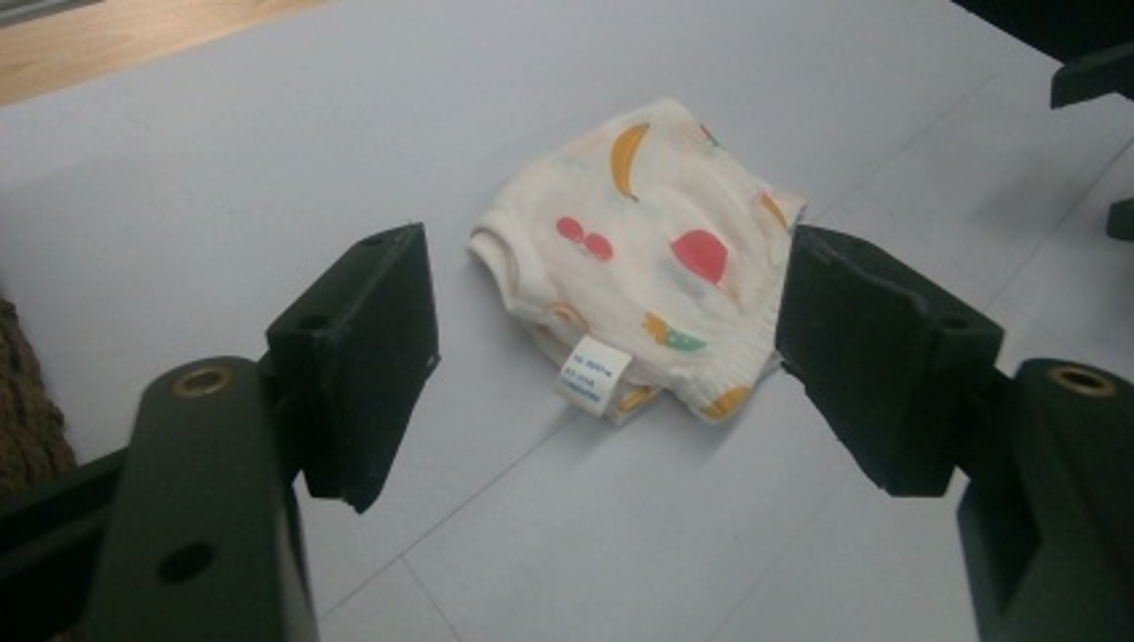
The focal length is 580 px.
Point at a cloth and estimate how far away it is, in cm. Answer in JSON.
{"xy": [632, 239], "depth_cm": 27.9}
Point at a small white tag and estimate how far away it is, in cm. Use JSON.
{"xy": [592, 367], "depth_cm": 21.5}
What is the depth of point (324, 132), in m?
0.300
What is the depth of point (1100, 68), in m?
0.287
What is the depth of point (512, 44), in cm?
35.5
